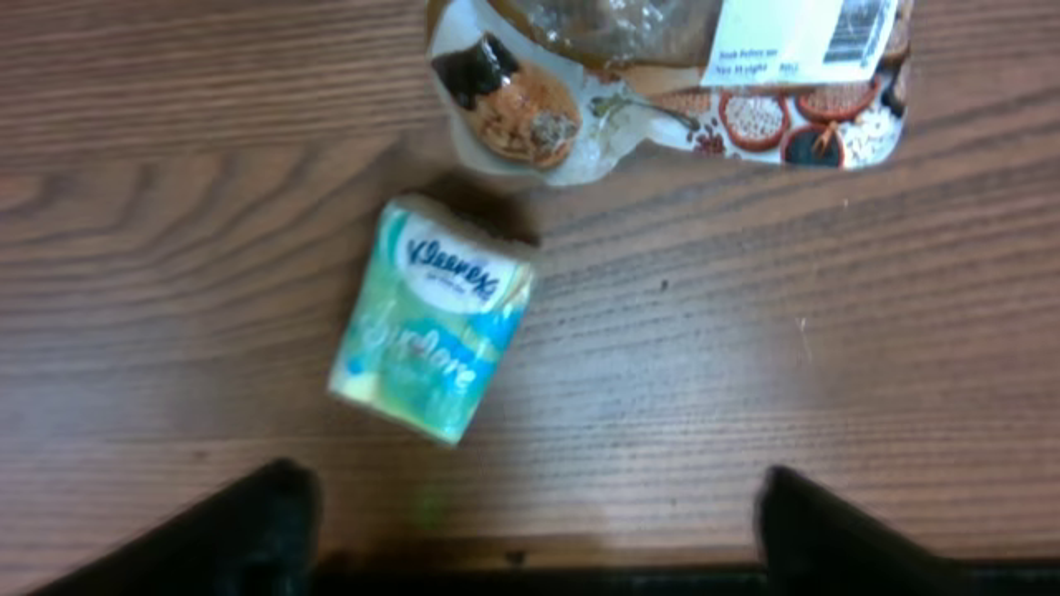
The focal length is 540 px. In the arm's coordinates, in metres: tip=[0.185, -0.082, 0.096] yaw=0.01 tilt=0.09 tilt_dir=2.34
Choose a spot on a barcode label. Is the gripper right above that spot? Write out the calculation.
Barcode label: pixel (855, 35)
Going straight down, the gripper lands at: (548, 276)
Gap right in the picture ≈ 0.078 m
Gap up in the picture ≈ 0.078 m
Picture right, in the arm's axes = (cos(yaw), sin(yaw)) = (cos(0.01), sin(0.01)) = (1.000, 0.010)
Picture up, in the arm's axes = (-sin(yaw), cos(yaw)) = (-0.010, 1.000)
Move = gap right * picture right + gap up * picture up = 0.078 * (1.000, 0.010) + 0.078 * (-0.010, 1.000) = (0.077, 0.079) m
New position = tip + move = (0.185, -0.082) + (0.077, 0.079) = (0.262, -0.003) m
Length of the move = sqrt(0.077^2 + 0.079^2) = 0.110 m
Lined up (within 0.02 m)? 0.110 >= 0.02, so no
